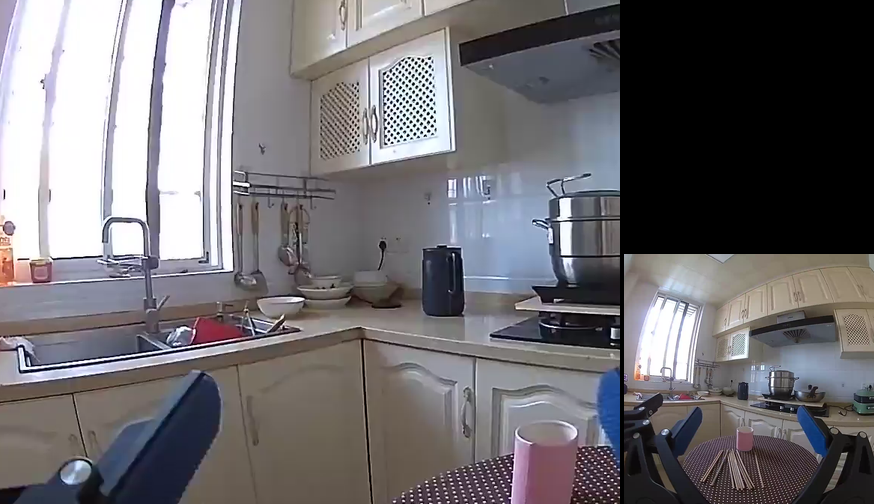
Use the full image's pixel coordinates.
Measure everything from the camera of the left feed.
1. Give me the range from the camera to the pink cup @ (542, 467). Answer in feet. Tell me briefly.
Depth: 1.5ft.
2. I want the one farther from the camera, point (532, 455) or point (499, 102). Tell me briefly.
Looks like point (499, 102).
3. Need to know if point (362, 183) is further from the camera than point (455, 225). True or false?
true
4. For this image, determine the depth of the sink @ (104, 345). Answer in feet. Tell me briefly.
Roughly 4.5ft from the viewpoint.
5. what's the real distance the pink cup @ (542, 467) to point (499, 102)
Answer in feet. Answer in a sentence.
It's about 4.8ft.
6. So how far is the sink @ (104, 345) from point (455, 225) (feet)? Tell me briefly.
4.6ft or so.
